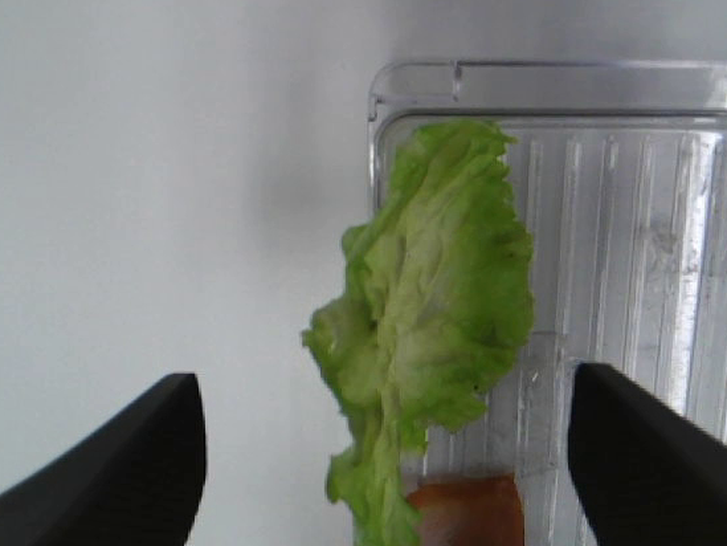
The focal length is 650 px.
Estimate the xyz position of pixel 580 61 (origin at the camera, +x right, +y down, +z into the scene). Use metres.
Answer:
(0.065, -0.063, 0.192)

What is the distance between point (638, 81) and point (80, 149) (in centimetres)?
17.1

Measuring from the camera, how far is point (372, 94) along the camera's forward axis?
19.6cm

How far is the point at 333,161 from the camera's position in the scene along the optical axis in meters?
0.20

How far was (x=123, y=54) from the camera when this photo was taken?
7.68 inches

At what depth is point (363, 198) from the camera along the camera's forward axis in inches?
8.02

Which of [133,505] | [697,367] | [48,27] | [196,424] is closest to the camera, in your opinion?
[133,505]

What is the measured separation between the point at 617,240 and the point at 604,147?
1.17 inches

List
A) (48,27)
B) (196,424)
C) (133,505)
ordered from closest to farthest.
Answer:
(133,505), (196,424), (48,27)

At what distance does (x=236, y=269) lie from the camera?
210 mm

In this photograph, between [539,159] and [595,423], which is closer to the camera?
[595,423]

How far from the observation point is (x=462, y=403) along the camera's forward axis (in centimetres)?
20.8

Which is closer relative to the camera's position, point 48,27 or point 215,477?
point 48,27

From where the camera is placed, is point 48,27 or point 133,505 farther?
point 48,27

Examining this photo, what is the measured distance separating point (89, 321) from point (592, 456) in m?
0.17

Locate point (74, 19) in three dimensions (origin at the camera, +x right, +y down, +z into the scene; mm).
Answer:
(-85, -75, 193)

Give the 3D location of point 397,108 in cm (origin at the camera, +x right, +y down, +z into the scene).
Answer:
(1.0, -5.0, 19.7)

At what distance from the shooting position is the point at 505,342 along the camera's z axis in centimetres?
20.8

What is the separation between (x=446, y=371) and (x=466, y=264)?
34 millimetres

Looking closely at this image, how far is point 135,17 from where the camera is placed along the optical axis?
0.19m

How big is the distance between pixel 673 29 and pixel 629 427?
0.14 metres

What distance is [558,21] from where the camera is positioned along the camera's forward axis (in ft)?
0.62

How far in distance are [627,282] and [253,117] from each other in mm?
129
